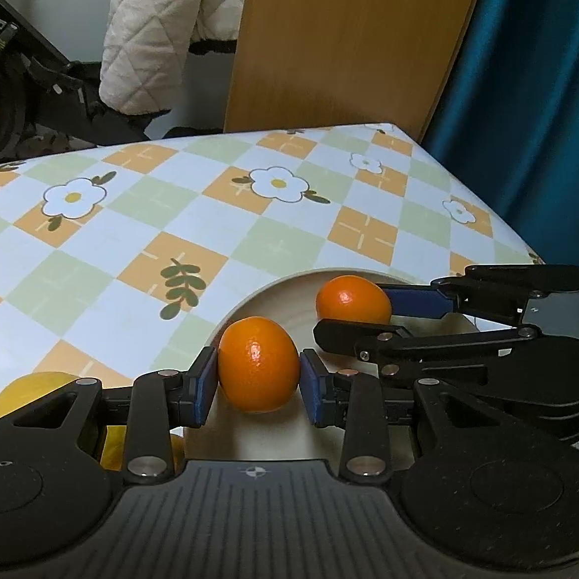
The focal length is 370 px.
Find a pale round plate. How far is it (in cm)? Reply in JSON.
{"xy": [283, 434], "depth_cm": 17.6}
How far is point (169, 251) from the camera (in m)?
0.254
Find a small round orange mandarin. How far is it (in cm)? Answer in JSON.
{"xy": [258, 355], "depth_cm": 14.3}
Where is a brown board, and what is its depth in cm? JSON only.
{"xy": [354, 23], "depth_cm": 41.3}
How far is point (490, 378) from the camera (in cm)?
10.3
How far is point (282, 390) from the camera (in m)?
0.144
